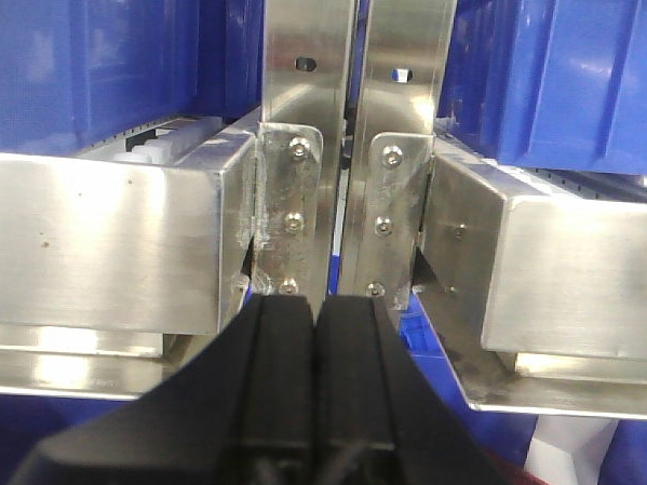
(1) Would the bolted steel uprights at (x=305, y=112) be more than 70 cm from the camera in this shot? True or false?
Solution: false
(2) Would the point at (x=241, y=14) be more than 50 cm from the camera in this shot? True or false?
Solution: true
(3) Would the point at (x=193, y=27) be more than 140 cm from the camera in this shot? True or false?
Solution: false
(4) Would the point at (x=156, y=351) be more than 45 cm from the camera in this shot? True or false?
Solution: false
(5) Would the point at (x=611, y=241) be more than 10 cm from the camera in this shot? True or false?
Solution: true
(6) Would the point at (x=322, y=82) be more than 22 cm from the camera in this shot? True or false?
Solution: true
